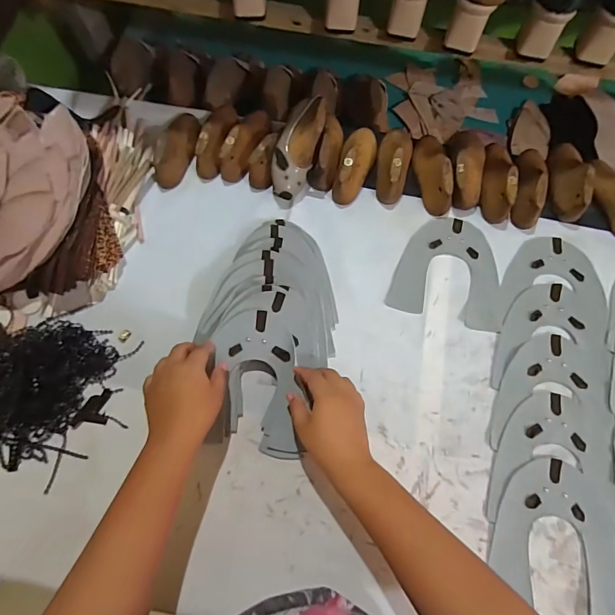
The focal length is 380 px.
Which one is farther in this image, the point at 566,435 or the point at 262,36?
the point at 262,36

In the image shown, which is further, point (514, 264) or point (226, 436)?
point (514, 264)

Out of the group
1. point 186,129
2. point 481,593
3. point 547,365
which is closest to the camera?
point 481,593

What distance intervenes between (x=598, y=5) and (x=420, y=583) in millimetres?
727

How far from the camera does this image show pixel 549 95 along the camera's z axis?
2.759 ft

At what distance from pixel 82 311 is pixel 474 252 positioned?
1.823 feet

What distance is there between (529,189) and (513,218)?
0.141 feet

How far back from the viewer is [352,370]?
0.503m

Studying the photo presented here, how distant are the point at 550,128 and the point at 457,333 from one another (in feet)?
1.952

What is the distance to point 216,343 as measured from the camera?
481 millimetres

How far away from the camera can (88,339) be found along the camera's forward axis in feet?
1.653

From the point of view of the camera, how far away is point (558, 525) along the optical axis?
44.4cm

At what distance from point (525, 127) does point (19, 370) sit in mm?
987

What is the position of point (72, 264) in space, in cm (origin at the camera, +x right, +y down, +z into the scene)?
(-29.8, -5.5, 48.8)

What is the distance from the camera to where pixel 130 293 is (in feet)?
1.774

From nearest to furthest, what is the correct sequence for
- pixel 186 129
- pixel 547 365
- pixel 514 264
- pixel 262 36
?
pixel 547 365
pixel 514 264
pixel 186 129
pixel 262 36

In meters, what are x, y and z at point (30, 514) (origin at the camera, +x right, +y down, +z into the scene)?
(-0.311, 0.232, 0.432)

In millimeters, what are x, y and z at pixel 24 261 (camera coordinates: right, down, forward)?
(-349, -57, 475)

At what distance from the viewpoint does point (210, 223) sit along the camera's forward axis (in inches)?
22.64

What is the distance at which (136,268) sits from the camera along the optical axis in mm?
553

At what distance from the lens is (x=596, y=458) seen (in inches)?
18.29

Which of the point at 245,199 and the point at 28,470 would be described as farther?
the point at 245,199

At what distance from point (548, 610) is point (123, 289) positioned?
25.16 inches
